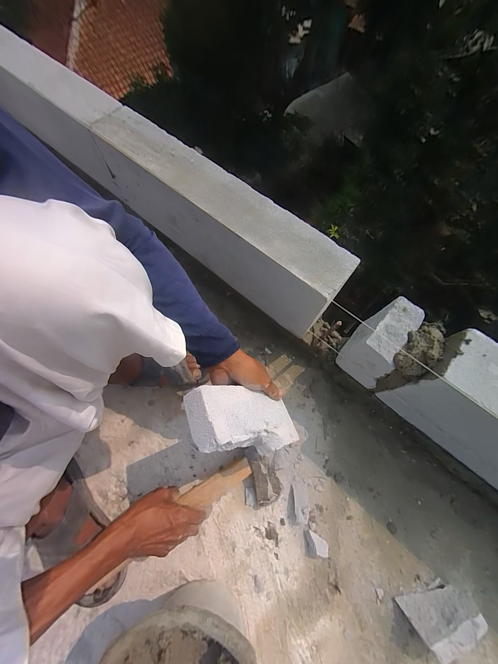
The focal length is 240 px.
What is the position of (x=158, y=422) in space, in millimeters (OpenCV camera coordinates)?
(-199, 198, 532)

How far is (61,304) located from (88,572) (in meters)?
0.37

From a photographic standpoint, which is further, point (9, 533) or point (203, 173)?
point (203, 173)

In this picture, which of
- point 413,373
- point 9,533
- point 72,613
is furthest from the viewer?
point 72,613

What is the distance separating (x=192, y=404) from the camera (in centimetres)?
30.0

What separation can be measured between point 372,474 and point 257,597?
30.6 centimetres

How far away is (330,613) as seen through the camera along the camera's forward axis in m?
0.43

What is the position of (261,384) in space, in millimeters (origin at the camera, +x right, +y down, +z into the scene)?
(20, 81, 376)

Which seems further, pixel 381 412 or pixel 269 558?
pixel 381 412

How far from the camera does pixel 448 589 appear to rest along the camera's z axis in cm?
43.3

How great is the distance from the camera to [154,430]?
1.728 ft

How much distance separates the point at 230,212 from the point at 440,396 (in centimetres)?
44.9

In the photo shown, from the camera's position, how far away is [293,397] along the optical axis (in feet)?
1.80

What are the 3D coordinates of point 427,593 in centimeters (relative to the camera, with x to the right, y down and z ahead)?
(31.8, 46.7, 43.3)

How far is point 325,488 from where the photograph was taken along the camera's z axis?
19.21 inches

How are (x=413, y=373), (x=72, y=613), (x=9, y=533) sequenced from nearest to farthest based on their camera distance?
(x=9, y=533)
(x=413, y=373)
(x=72, y=613)

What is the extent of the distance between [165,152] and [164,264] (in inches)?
11.86

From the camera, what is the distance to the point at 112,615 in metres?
0.42

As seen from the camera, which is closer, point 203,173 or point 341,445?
point 203,173

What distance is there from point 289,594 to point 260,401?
36.7 centimetres

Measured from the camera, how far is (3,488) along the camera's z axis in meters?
0.24

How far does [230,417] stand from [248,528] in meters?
0.31

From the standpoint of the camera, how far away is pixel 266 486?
46.9 cm
